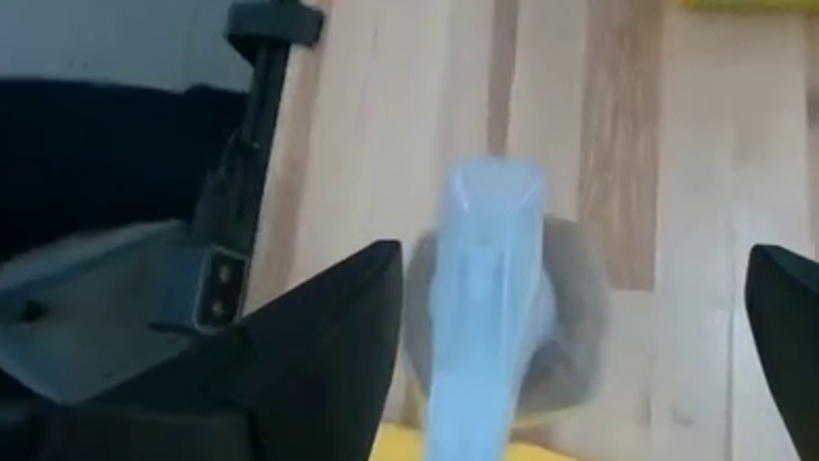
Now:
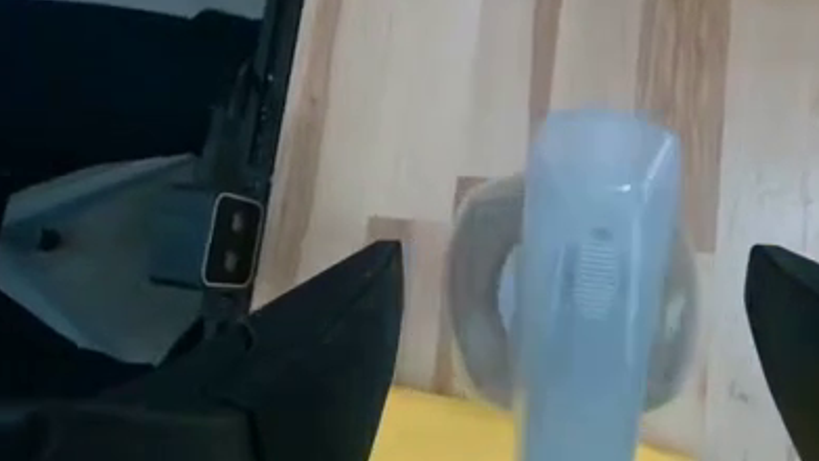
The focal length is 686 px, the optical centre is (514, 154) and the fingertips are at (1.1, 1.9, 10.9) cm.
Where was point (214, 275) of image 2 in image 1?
[204, 320]
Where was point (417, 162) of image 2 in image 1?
[388, 216]
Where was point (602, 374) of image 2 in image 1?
[485, 348]
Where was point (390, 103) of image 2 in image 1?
[362, 165]
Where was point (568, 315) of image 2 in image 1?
[463, 303]
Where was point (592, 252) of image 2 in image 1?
[479, 254]
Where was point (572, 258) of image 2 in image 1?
[465, 260]
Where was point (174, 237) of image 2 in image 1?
[169, 287]
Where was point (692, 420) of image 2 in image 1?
[638, 443]
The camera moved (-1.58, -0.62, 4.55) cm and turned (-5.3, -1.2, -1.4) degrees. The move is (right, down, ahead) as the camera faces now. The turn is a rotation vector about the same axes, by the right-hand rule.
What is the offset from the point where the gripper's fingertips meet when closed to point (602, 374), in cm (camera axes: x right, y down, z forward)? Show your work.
In image 1: (485, 348)
Lens distortion: small
Corrected for the turn = (485, 348) rotated by (5.3, 1.2, 1.4) degrees = (496, 280)
Disparity in x = 496 - 602 = -106 px
Pixels from centre = 496 - 514 = -18 px
Depth = (focal length × move right - pixels from centre × move ahead) / disparity = (686 × (-1.58) - (-18) × 4.55) / (-106) = (-1083.88 - (-81.9)) / (-106) = -1001.98 / (-106) = 9.5 cm
Right of the camera = (x - centre x) × depth / focal length = (602 - 514) × 9.5 / 686 = 1.2 cm
Down from the camera = (y - centre y) × depth / focal length = (374 - 154) × 9.5 / 686 = 3.0 cm
Offset = (right, down, depth) - fingertips = (1.2, 3.0, 9.5) - (1.1, 1.9, 10.9) = (0.1, 1.1, -1.4) cm
Would the fingertips close on that exact spot? yes
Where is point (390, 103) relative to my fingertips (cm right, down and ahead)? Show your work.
In image 1: (362, 165)
Lens distortion: small
Corrected for the turn = (362, 165) rotated by (5.3, 1.2, 1.4) degrees = (377, 98)
Disparity in x = 377 - 390 = -13 px
Pixels from centre = 377 - 514 = -137 px
Depth = (focal length × move right - pixels from centre × move ahead) / disparity = (686 × (-1.58) - (-137) × 4.55) / (-13) = (-1083.88 - (-623.35)) / (-13) = -460.53 / (-13) = 35.4 cm
Right of the camera = (x - centre x) × depth / focal length = (390 - 514) × 35.4 / 686 = -6.4 cm
Down from the camera = (y - centre y) × depth / focal length = (103 - 154) × 35.4 / 686 = -2.6 cm
Offset = (right, down, depth) - fingertips = (-6.4, -2.6, 35.4) - (1.1, 1.9, 10.9) = (-7.5, -4.5, 24.5) cm
Would the fingertips close on that exact spot? no
